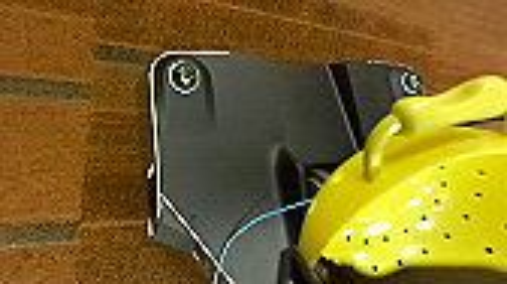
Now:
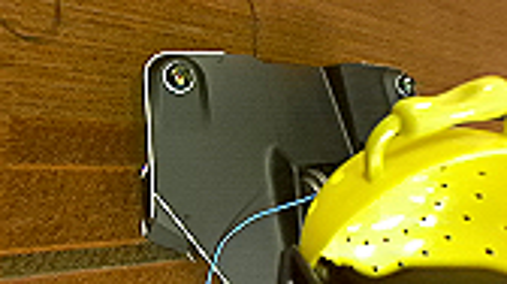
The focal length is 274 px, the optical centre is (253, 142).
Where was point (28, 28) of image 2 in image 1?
out of view
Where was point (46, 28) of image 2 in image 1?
out of view
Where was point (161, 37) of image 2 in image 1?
out of view
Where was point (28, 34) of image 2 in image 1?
out of view
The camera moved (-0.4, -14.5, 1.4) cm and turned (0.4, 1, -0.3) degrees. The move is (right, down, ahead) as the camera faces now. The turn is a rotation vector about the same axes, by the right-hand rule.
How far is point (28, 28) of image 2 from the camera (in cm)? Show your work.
Match in image 1: out of view, so can't triangulate
Estimated depth ≈ 62.5 cm
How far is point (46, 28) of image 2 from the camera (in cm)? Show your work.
Match in image 1: out of view, so can't triangulate
Estimated depth ≈ 62.6 cm
